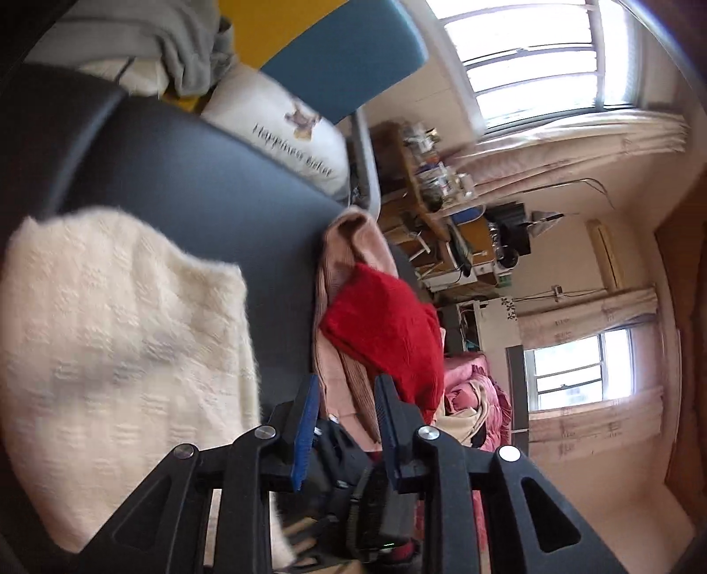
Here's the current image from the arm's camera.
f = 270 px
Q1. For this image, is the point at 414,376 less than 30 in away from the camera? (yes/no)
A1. Yes

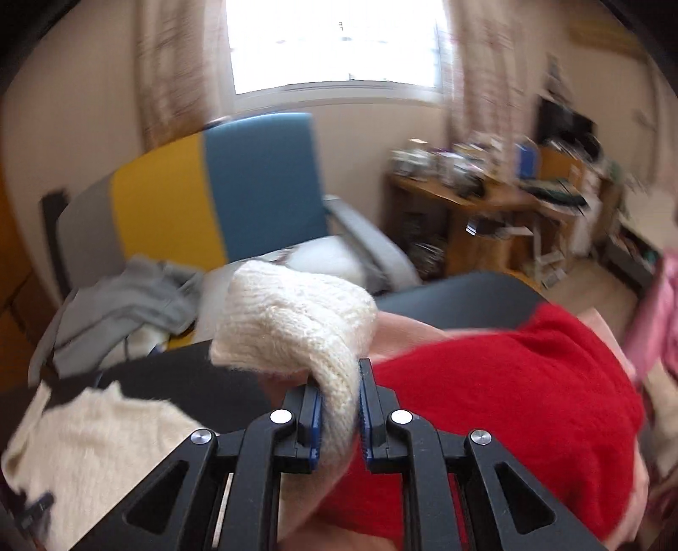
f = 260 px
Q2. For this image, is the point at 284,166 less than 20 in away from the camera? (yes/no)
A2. No

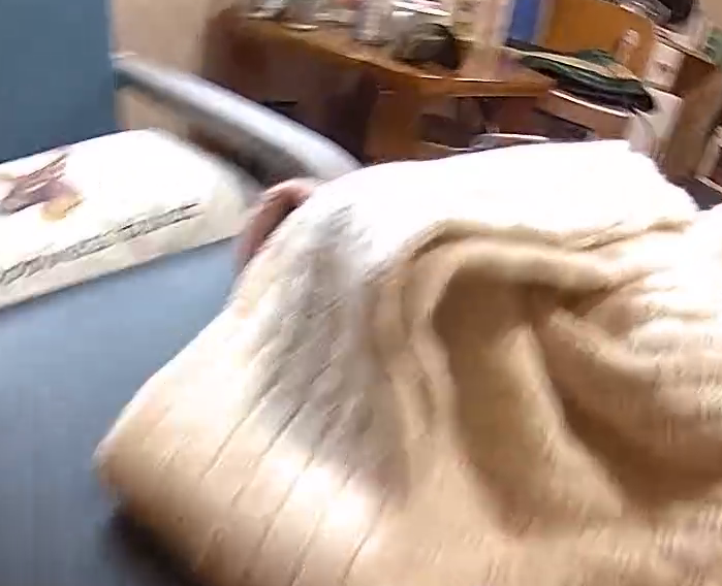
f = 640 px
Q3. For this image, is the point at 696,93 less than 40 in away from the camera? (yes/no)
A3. No

